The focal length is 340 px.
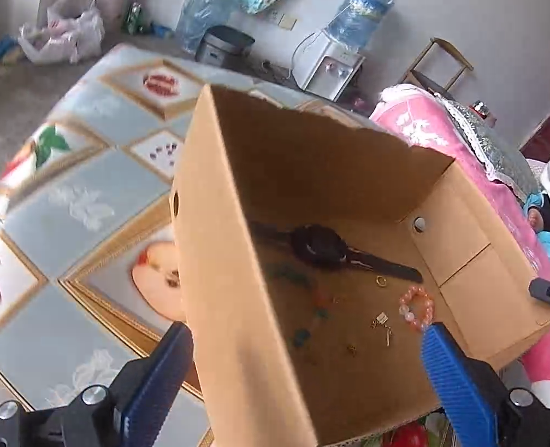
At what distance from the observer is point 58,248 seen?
0.661 ft

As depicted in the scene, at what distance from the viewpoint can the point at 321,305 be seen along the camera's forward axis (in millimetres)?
271

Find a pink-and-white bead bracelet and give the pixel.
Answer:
(417, 309)

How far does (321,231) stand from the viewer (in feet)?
1.002

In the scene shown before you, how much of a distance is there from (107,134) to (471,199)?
1.258 feet

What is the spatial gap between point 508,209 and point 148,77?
0.729 meters

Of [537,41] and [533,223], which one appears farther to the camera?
[537,41]

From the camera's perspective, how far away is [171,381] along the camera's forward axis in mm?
91

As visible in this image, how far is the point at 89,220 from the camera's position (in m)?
0.227

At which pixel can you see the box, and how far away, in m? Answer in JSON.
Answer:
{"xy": [249, 311], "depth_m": 0.126}

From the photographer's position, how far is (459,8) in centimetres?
155.3

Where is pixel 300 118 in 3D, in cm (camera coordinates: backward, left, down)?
(-24.6, -1.8, -7.9)

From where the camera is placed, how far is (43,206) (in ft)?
0.704

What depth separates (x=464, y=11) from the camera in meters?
1.565

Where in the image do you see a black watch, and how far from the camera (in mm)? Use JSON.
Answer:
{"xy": [320, 246], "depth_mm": 292}

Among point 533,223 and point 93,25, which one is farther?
point 93,25

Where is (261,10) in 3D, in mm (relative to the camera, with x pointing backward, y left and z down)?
(-1558, 94, -1149)

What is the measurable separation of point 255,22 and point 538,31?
2006 millimetres

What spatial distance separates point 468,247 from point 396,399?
0.186 m

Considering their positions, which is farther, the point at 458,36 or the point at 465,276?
the point at 458,36
